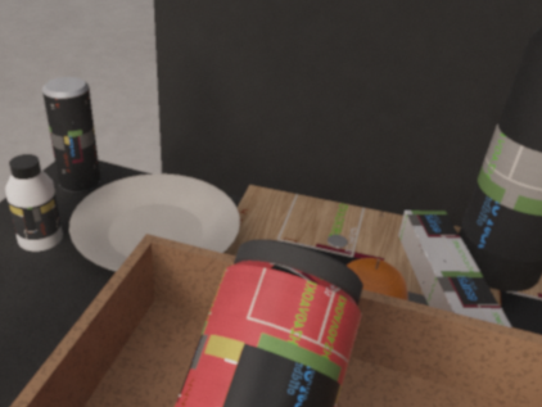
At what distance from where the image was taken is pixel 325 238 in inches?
25.16

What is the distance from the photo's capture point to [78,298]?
52.7 cm

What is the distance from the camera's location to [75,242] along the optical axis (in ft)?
1.851

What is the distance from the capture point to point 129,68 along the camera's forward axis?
2816mm
